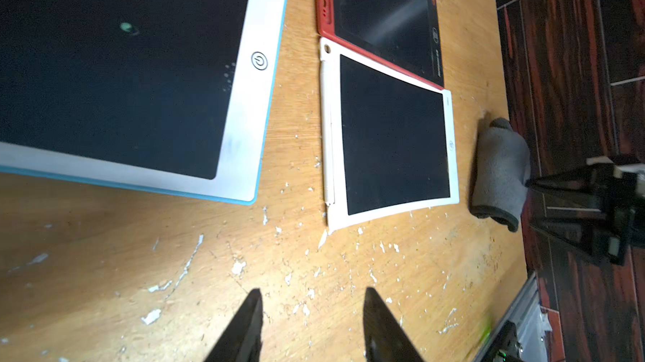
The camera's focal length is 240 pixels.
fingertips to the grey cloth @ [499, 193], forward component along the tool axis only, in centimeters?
23.8 cm.
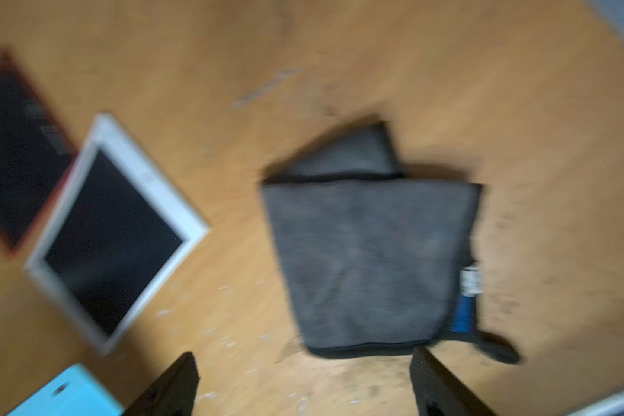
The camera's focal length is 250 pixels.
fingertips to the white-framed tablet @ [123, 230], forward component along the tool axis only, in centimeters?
19.3 cm.
